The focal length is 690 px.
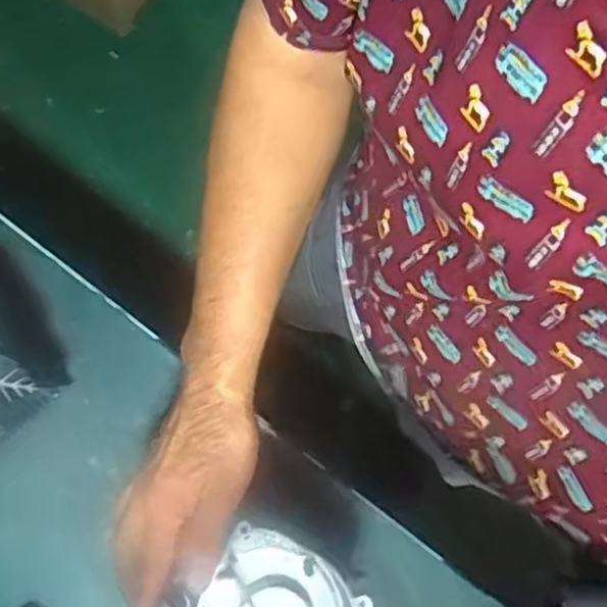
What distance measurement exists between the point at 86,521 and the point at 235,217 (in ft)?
1.345

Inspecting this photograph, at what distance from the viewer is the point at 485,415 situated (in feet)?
1.230

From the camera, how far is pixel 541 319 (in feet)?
0.973

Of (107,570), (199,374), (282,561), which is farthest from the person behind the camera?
(107,570)

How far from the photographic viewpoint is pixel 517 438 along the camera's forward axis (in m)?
0.365

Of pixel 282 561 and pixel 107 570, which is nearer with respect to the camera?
pixel 282 561

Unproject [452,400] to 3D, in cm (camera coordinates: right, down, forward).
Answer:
(7.5, 4.8, 38.7)

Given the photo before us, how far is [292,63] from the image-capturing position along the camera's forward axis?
381 mm

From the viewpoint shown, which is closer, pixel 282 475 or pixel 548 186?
pixel 548 186

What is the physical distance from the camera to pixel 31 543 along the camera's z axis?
2.217ft

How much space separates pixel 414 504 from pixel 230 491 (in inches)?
23.53

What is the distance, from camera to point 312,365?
4.910 feet

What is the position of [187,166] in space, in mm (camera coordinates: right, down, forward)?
(-269, -313, 1522)

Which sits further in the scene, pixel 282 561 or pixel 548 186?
pixel 282 561

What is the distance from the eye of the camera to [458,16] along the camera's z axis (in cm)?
23.7

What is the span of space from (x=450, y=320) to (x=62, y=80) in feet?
4.687

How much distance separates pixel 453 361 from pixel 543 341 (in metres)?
0.066

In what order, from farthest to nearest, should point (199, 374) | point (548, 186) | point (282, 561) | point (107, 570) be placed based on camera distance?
point (107, 570), point (282, 561), point (199, 374), point (548, 186)

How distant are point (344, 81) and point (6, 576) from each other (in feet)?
1.844

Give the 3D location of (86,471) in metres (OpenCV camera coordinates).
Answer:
(-0.221, 0.166, 0.696)

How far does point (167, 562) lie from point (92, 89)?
1.299m

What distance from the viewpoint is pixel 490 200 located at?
0.258 metres

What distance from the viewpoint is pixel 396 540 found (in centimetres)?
75.0
